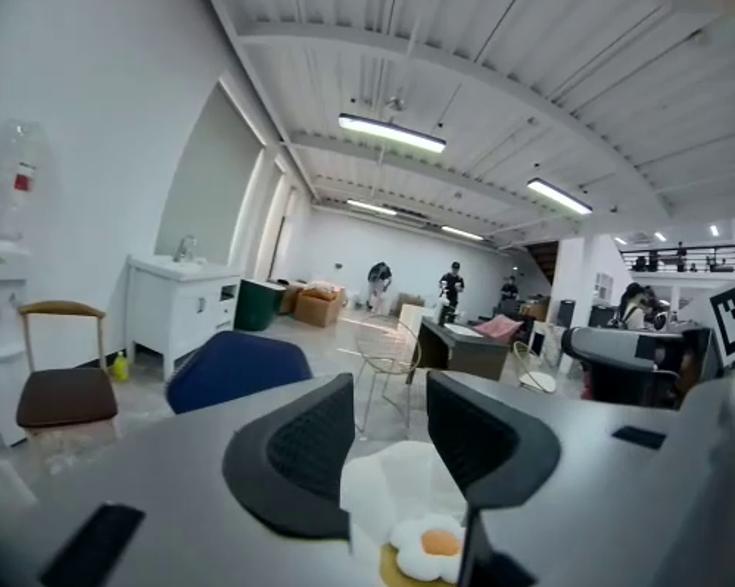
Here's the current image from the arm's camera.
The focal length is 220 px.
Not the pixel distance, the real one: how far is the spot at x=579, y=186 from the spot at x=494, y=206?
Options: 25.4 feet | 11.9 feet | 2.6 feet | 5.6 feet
5.6 feet

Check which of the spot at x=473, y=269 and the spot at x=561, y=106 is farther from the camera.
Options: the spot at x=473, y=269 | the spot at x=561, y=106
the spot at x=473, y=269

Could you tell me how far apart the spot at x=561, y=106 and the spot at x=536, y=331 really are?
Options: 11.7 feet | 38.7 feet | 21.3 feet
11.7 feet

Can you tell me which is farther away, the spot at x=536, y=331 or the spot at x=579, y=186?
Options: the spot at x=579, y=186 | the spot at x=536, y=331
the spot at x=536, y=331

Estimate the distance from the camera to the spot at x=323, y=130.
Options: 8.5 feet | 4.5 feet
8.5 feet

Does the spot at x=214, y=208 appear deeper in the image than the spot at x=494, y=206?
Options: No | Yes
No

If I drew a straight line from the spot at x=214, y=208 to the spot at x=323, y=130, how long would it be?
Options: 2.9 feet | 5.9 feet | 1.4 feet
5.9 feet

